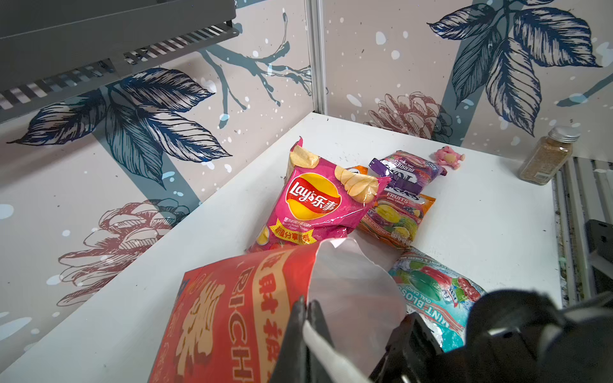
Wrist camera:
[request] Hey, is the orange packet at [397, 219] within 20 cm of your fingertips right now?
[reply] no
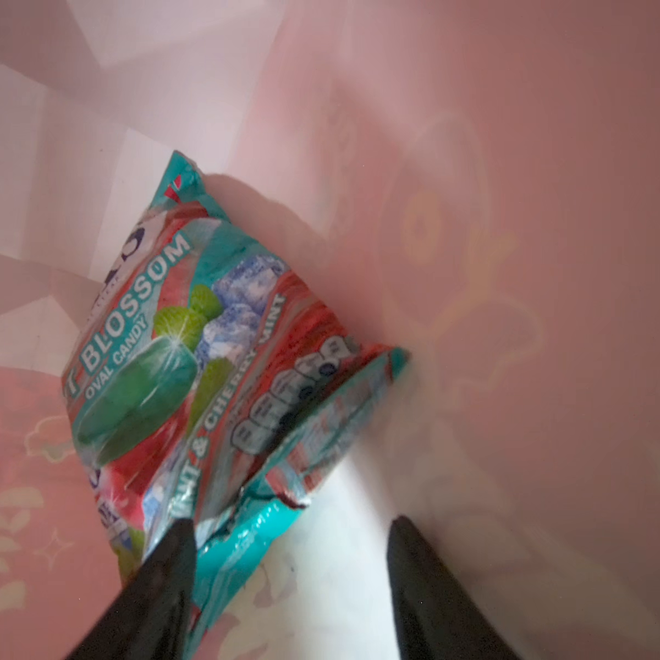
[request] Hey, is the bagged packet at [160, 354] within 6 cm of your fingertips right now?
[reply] no
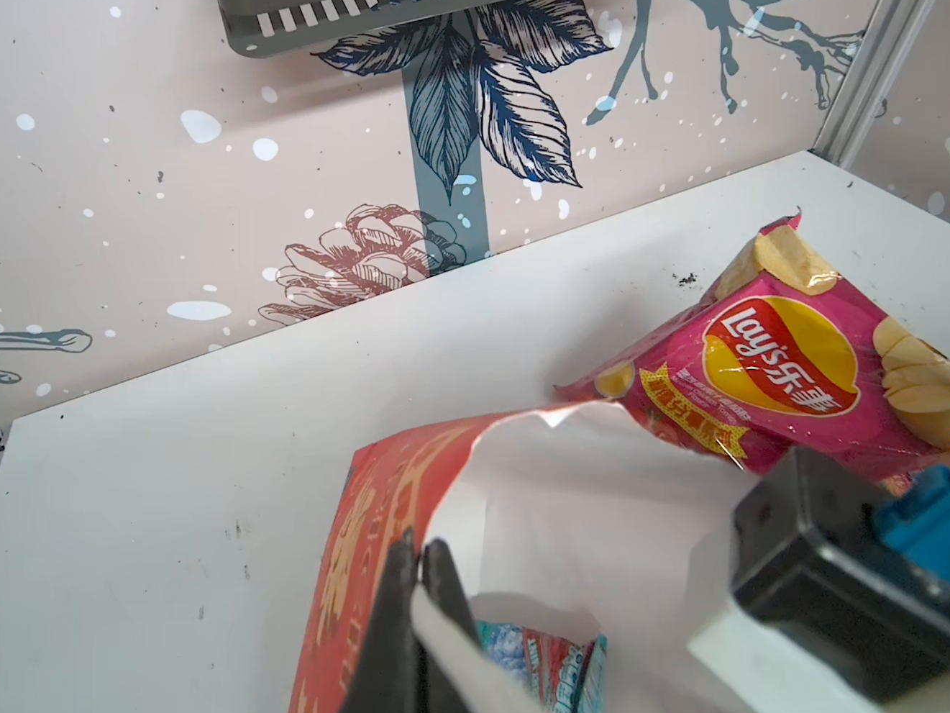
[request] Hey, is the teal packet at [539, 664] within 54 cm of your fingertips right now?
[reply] yes
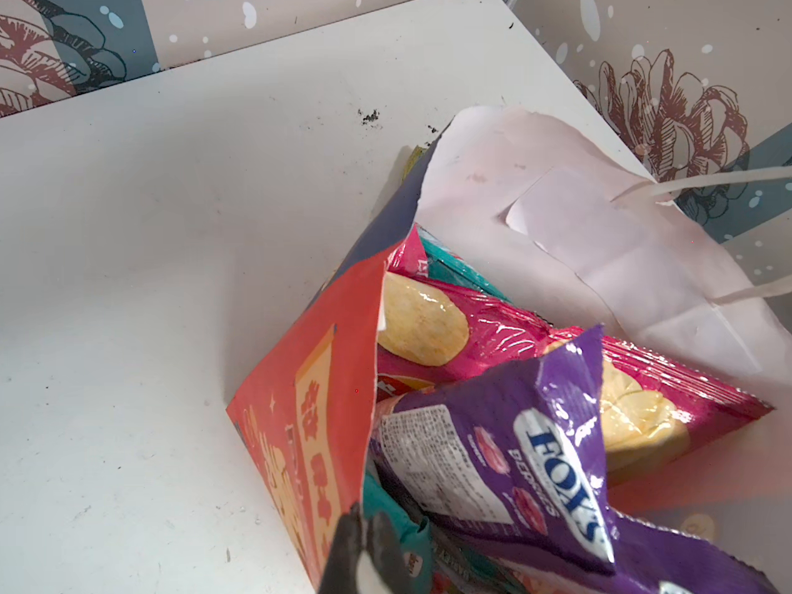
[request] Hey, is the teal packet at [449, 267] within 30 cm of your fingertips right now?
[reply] yes
